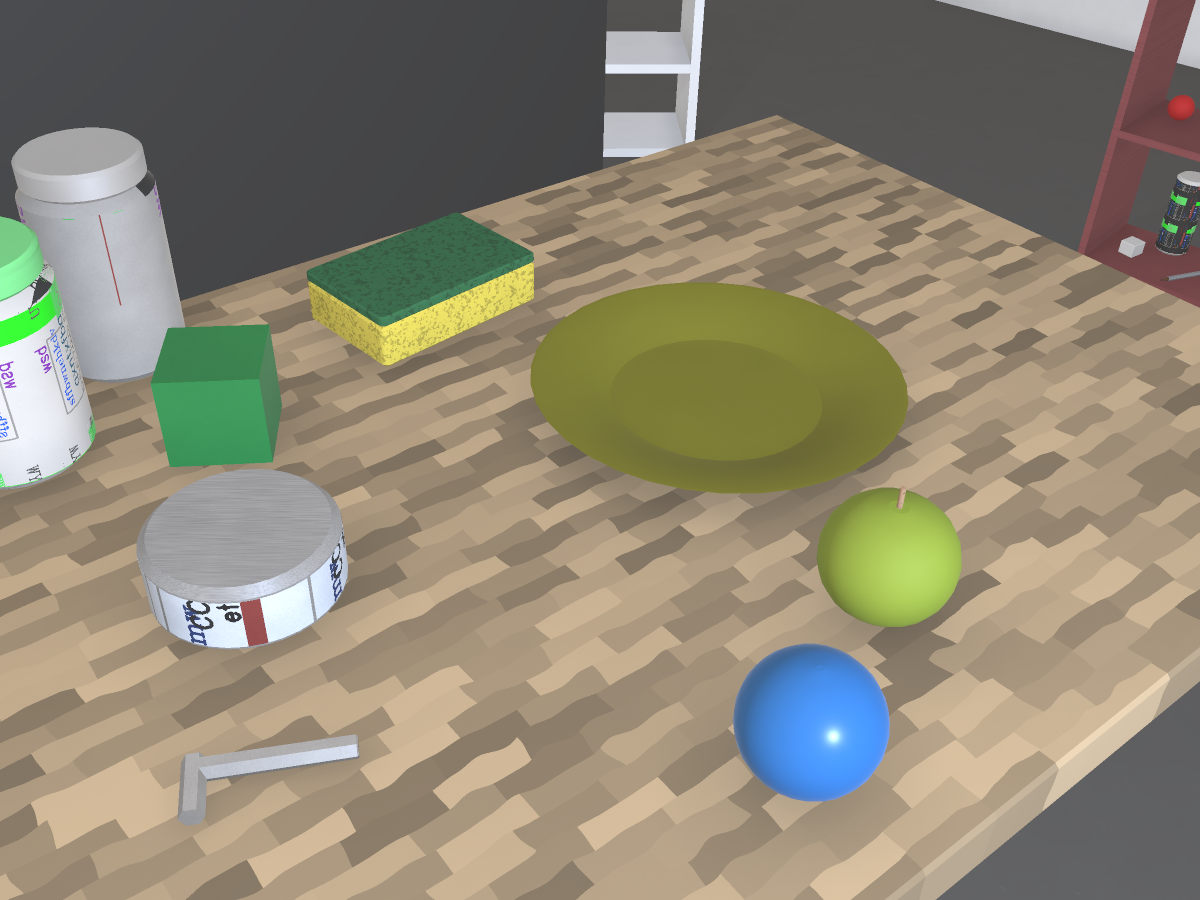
1. Tell me how long the sponge at 421,287 is, end to end.
12.4 cm.
2. I want to know how far the sponge at 421,287 is from the camera.
69.9 cm.
3. Would a 10 cm slot accommodate the ball widthwise?
Yes.
